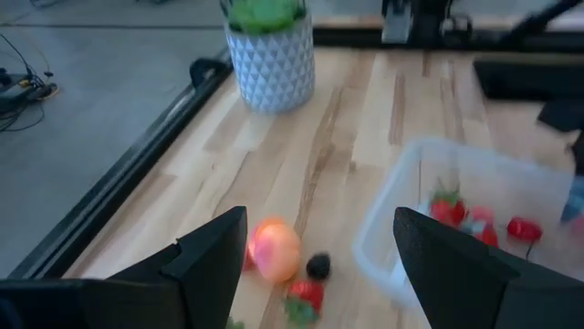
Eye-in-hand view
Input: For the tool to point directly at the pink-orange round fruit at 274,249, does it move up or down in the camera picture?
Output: down
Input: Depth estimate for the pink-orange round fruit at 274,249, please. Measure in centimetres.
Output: 28.6 centimetres
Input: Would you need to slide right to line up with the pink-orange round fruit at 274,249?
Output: no
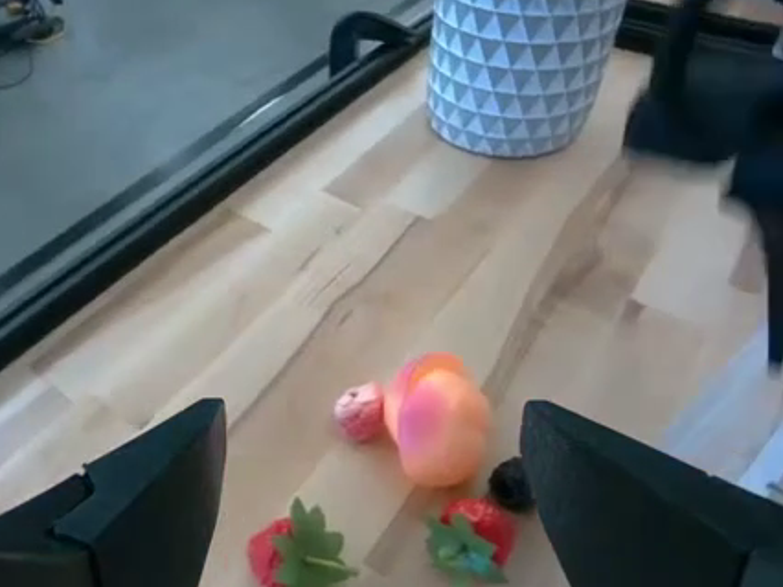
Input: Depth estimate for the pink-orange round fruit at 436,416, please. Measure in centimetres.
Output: 27.8 centimetres
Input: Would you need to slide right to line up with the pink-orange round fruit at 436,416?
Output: yes
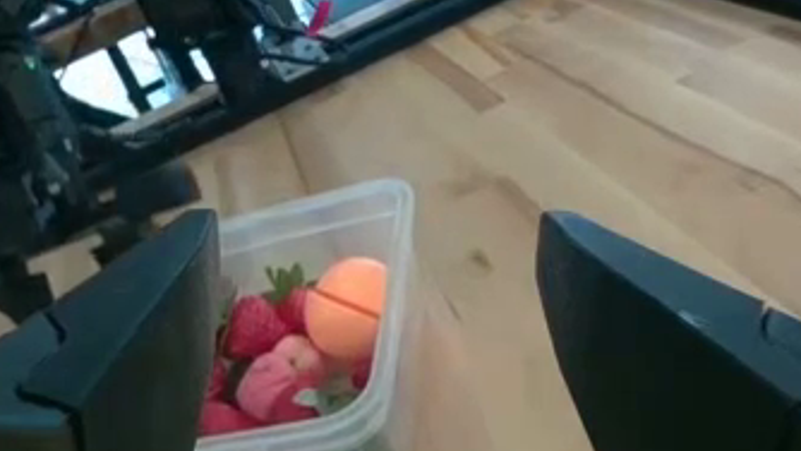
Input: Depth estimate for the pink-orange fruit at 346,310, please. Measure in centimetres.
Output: 38.3 centimetres
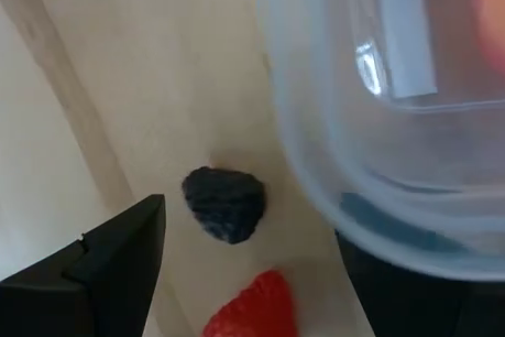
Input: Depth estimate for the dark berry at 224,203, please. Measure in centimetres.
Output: 11.3 centimetres
